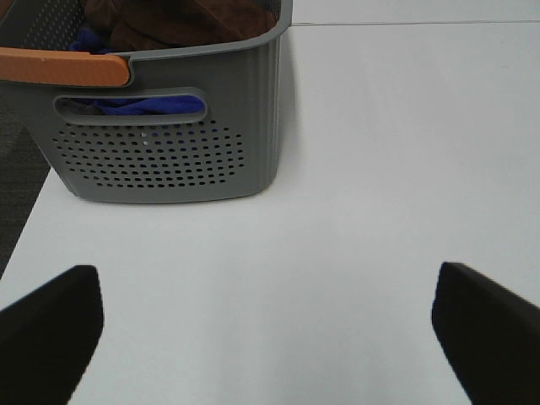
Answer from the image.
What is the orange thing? A handle on the basket
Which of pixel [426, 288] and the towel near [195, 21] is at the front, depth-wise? Pixel [426, 288].
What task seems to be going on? The gripper seems to be handling laundry from a container on a white table.
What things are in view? A basket, brown and blue cloth, a white surface, dark gripper tips
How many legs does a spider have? A spider has eight legs.
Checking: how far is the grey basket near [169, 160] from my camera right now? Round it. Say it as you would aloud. Thirty-nine centimetres.
